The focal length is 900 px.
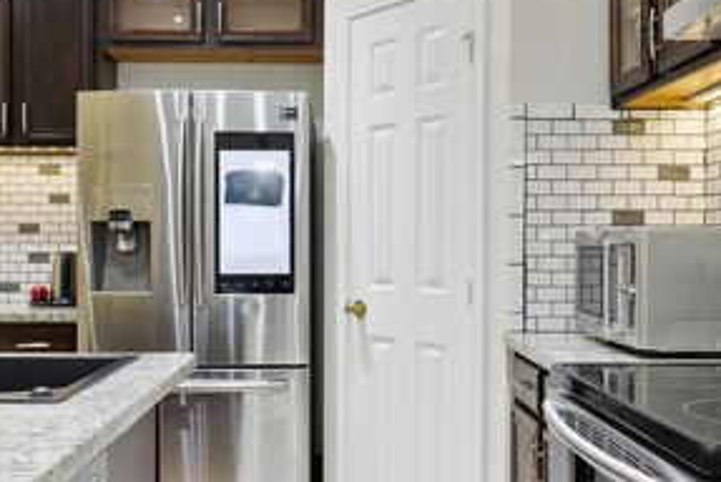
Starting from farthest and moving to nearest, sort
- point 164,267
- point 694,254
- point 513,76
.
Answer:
1. point 164,267
2. point 513,76
3. point 694,254

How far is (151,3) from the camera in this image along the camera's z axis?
388cm

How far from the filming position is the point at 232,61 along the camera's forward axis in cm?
410

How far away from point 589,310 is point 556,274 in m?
0.31

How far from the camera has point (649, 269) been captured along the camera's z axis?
222 centimetres

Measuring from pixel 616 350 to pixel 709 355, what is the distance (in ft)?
0.78

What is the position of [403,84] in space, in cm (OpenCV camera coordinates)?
(15, -56, 319)

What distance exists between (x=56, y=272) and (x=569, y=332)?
223 centimetres

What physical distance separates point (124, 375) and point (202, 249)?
71.9 inches

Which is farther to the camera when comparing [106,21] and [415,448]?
[106,21]

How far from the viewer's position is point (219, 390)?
11.3 ft

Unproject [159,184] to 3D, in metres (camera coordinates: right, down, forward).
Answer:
(-0.78, -0.22, 3.42)

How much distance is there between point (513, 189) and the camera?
9.39 feet

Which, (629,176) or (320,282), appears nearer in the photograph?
(629,176)

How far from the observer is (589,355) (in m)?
2.29

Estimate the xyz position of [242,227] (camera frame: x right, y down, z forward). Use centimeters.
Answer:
(-46, -5, 344)

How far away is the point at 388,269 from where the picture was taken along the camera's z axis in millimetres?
3249

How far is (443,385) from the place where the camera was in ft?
9.96

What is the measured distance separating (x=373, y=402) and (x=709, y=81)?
5.30 feet

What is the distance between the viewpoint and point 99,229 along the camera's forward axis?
3.45m

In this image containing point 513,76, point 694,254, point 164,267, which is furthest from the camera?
point 164,267

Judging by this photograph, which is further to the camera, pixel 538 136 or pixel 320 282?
pixel 320 282

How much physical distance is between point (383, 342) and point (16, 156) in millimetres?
2069
